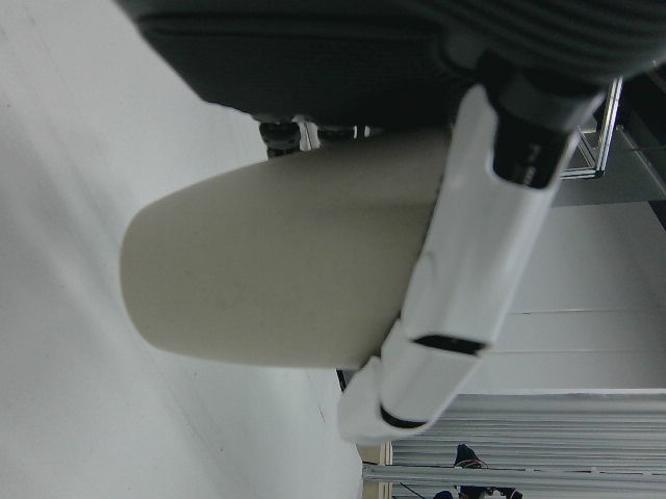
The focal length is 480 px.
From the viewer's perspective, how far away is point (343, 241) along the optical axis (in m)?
0.11

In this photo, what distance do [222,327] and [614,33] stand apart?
0.10 meters

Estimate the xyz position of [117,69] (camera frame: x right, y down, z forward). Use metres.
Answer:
(-0.155, -0.127, 0.342)

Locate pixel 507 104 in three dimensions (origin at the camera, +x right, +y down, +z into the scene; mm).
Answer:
(26, -22, 72)

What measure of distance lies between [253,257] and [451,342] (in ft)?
0.17

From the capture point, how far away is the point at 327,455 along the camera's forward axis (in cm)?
88.1

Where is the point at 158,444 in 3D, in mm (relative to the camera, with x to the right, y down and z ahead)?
(-135, 151, 369)

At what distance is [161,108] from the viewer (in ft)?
1.30

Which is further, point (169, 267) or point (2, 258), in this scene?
point (2, 258)

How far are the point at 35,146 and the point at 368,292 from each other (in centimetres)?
24.6

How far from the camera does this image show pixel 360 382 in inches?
4.61

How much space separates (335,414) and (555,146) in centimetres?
95.4

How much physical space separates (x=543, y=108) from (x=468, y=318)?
3.8 centimetres

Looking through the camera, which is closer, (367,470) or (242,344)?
(242,344)

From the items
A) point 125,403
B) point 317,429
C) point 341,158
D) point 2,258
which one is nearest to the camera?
point 341,158

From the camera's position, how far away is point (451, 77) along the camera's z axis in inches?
3.30

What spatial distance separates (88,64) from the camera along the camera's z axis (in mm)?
314

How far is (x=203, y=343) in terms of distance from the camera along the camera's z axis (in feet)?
0.44

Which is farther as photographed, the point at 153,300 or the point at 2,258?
the point at 2,258

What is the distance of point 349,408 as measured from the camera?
12.2cm

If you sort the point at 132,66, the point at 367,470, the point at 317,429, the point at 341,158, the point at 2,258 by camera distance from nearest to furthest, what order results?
the point at 341,158
the point at 2,258
the point at 132,66
the point at 317,429
the point at 367,470

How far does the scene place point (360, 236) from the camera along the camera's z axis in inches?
4.27

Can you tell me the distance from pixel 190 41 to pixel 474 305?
6.7 cm
